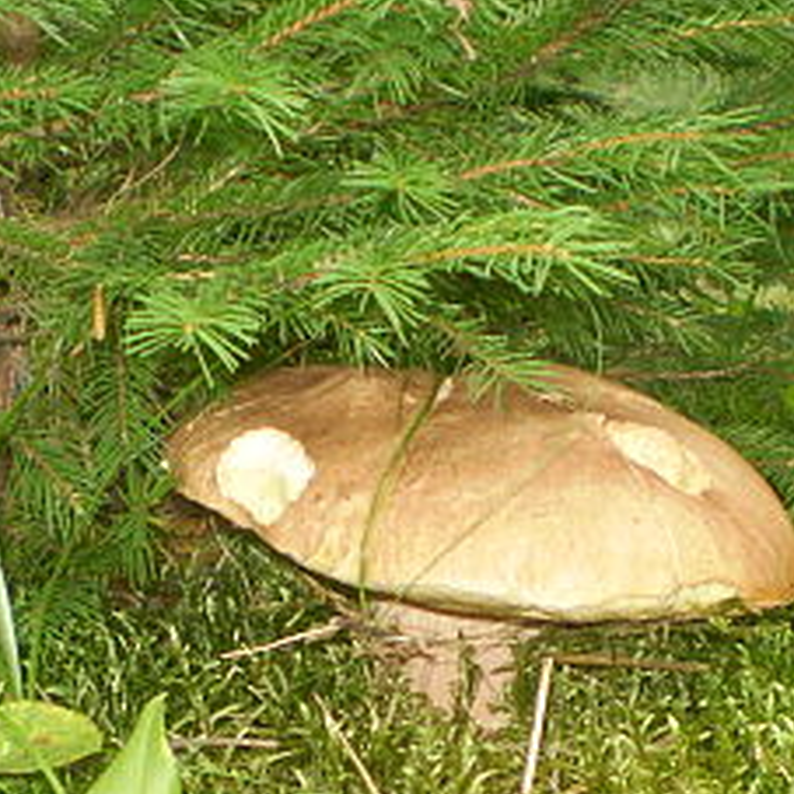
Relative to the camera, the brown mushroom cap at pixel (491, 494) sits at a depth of 39.1 cm.
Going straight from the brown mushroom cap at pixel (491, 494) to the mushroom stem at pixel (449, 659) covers 7.8 cm.
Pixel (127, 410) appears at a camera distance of 41.0 cm.
